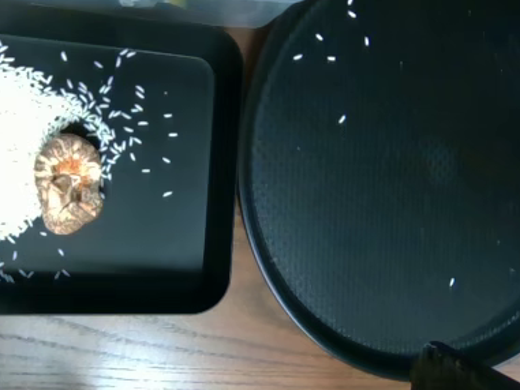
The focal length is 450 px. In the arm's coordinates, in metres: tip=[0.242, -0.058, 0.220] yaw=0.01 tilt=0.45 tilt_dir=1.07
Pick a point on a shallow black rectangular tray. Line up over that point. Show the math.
Shallow black rectangular tray: pixel (149, 257)
Where the gripper would land: (130, 236)
Gap right in the picture ≈ 0.014 m
Gap up in the picture ≈ -0.015 m
Picture right, in the arm's axes = (cos(yaw), sin(yaw)) = (cos(0.01), sin(0.01)) = (1.000, 0.010)
Picture up, in the arm's axes = (-sin(yaw), cos(yaw)) = (-0.010, 1.000)
Move = gap right × picture right + gap up × picture up = 0.014 × (1.000, 0.010) + (-0.015) × (-0.010, 1.000) = (0.014, -0.015) m
Target = tip + move = (0.242, -0.058) + (0.014, -0.015) = (0.256, -0.073) m
Distance to move = √(0.014² + (-0.015)²) = 0.021 m
Lined up before moving (within 0.02 m)? 0.021 ≥ 0.02, so no
